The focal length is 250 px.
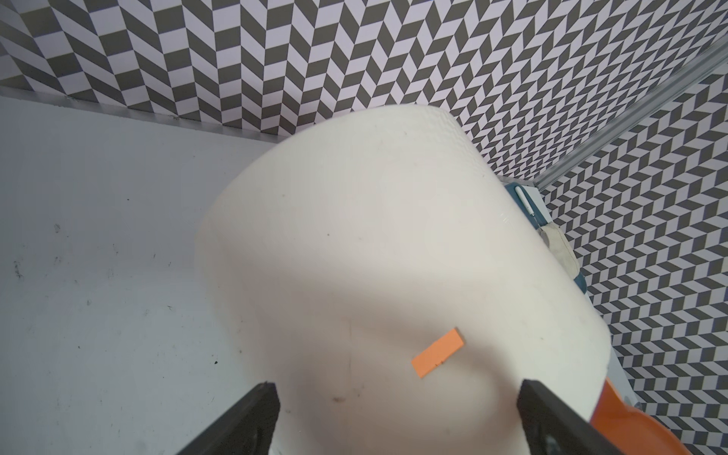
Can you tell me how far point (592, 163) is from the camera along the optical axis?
668mm

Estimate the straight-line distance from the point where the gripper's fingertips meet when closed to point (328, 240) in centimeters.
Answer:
5.8

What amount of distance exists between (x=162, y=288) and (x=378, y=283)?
0.271 m

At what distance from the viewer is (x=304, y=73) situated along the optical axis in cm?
35.1

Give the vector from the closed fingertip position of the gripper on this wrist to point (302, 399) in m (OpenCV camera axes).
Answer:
(-0.031, 0.011, 0.009)

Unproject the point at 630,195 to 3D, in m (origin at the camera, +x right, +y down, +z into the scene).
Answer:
(0.604, -0.099, 0.609)

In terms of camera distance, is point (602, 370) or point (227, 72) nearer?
point (602, 370)

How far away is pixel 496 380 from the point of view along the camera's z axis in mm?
104

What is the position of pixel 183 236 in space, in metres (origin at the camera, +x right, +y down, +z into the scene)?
(-0.223, -0.002, 0.290)

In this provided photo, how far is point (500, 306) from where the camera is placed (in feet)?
0.386

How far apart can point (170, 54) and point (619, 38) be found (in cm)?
65.5

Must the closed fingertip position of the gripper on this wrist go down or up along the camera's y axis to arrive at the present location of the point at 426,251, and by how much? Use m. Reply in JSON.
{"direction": "up", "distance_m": 0.045}

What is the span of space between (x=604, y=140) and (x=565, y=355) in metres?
0.753

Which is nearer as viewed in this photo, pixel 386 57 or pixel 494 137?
pixel 386 57

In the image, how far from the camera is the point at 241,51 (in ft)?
1.022

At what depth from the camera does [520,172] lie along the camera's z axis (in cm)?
70.0

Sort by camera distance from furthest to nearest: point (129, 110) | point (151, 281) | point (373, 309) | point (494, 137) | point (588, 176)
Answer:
point (588, 176)
point (494, 137)
point (129, 110)
point (151, 281)
point (373, 309)

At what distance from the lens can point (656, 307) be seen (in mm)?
580

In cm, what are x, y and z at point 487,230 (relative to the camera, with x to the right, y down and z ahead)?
(5.7, -0.4, 13.4)

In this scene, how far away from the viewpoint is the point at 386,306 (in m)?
0.108

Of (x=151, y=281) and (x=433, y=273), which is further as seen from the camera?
(x=151, y=281)

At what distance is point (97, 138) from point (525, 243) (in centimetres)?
45.3

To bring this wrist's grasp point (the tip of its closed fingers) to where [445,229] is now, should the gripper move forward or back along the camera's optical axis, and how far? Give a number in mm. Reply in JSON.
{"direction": "forward", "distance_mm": 31}

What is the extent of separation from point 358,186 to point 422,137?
47mm

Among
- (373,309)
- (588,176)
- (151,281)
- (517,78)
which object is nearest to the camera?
(373,309)

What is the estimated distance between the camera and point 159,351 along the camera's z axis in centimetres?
24.1

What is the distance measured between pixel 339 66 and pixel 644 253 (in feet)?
2.494
